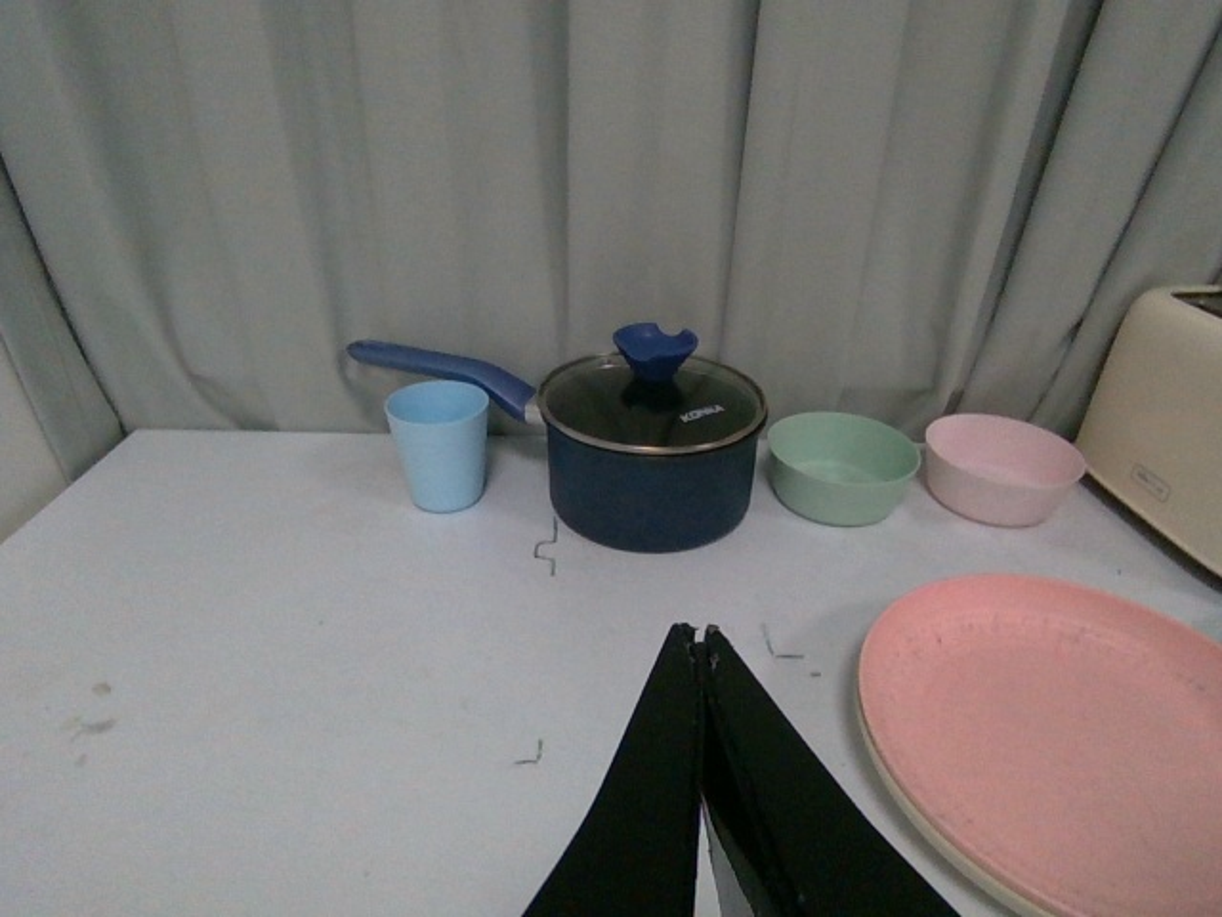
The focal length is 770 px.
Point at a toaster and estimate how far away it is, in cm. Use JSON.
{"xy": [1152, 425], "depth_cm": 57.5}
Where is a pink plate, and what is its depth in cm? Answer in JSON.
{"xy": [1041, 715], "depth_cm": 41.7}
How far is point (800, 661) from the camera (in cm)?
46.4
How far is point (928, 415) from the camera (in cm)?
67.7
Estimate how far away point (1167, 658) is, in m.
0.44
